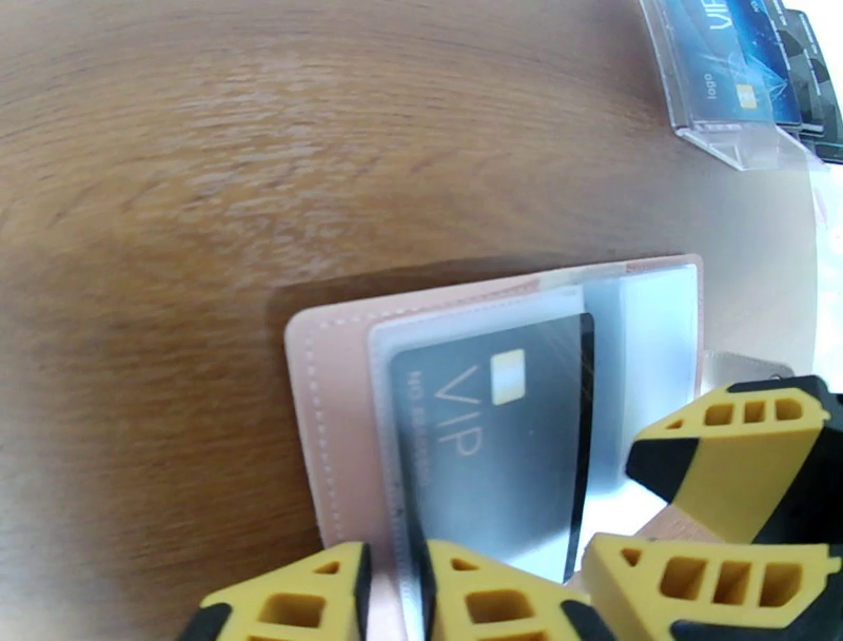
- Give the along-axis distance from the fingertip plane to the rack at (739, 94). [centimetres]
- 8.8 centimetres
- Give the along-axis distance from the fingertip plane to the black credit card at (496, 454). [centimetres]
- 1.7 centimetres
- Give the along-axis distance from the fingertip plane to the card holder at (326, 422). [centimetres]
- 0.7 centimetres
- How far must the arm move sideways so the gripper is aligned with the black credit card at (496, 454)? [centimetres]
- right by 2.0 centimetres
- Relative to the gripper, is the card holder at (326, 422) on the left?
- yes
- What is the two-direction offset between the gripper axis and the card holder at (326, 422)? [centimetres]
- left by 1.7 centimetres / up by 3.2 centimetres
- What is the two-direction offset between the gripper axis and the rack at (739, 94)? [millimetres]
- right by 135 millimetres / up by 117 millimetres
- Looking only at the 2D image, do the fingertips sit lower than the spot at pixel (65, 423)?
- yes
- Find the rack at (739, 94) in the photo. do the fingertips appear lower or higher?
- lower
